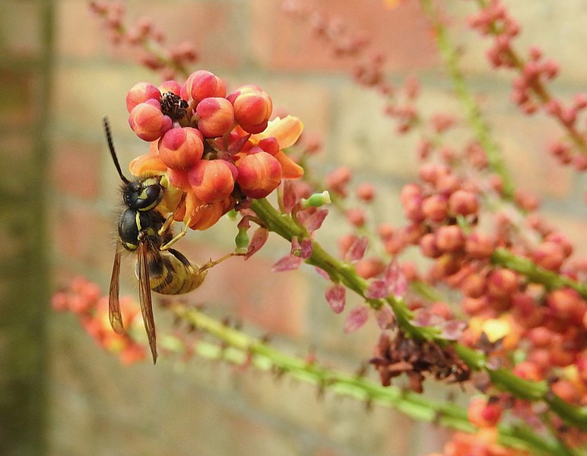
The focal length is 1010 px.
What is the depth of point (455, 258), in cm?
10.0
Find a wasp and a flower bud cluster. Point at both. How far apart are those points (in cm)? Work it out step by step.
Wasp: pixel (149, 250), depth ≈ 10.2 cm
Flower bud cluster: pixel (211, 143), depth ≈ 8.1 cm
Gap across the image ≈ 1.2 cm
Depth gap = 10.2 − 8.1 = 2.1 cm
Total distance = √(gap across the image² + depth gap²) = √(1.2² + 2.1²) = 2.4 cm
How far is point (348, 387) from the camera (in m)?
0.128
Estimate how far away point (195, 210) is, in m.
0.081
